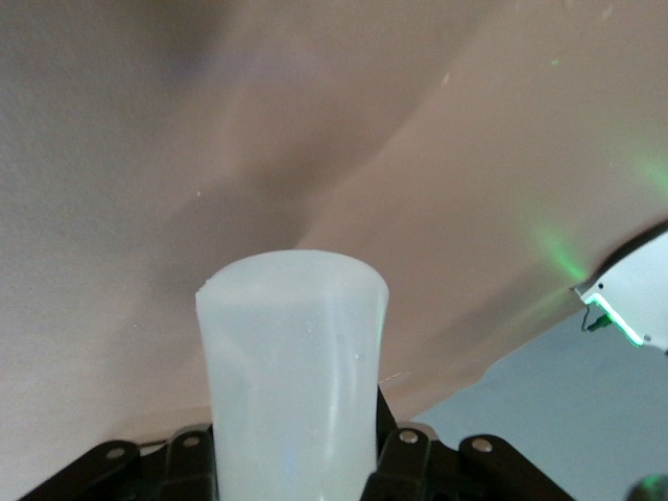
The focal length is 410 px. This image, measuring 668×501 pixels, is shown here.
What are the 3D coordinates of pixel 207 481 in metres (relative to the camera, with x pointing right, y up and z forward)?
(-0.030, -0.053, 0.092)

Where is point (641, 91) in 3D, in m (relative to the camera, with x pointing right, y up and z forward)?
(0.180, 0.095, 0.236)

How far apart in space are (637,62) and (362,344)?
21.9 cm

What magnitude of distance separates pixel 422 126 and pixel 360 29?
0.06 m

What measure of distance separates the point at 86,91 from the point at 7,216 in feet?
0.20

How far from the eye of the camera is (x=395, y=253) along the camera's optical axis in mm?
280

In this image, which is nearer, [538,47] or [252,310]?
[252,310]

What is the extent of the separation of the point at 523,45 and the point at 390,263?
0.16 meters

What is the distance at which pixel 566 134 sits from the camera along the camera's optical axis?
0.795ft

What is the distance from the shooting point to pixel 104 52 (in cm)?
11.8

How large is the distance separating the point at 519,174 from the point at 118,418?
1.177 ft

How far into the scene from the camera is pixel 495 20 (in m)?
0.16

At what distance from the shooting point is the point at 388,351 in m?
0.46

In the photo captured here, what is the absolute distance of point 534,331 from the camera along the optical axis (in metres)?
0.70

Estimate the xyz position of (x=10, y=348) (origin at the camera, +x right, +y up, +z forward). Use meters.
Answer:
(-0.169, -0.050, 0.208)

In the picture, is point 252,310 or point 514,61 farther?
point 514,61

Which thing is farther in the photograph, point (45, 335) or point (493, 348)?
point (493, 348)

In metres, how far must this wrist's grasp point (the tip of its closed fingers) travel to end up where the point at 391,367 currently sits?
0.38

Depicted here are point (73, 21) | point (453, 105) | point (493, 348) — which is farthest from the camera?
point (493, 348)

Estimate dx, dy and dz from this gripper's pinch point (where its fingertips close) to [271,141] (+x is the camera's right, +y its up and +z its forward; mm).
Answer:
(-16, 105, 2)

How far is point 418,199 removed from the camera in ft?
0.78

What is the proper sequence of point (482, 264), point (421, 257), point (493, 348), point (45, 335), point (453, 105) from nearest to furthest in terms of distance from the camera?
point (453, 105)
point (45, 335)
point (421, 257)
point (482, 264)
point (493, 348)

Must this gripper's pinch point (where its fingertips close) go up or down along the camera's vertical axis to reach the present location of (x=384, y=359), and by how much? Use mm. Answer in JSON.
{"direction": "down", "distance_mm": 69}

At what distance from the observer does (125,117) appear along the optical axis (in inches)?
5.32

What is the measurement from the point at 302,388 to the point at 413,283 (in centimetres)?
23.4

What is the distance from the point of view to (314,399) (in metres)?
0.11

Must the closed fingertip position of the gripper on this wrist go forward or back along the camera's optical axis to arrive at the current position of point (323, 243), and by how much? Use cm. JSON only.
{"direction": "forward", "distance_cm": 7.6}
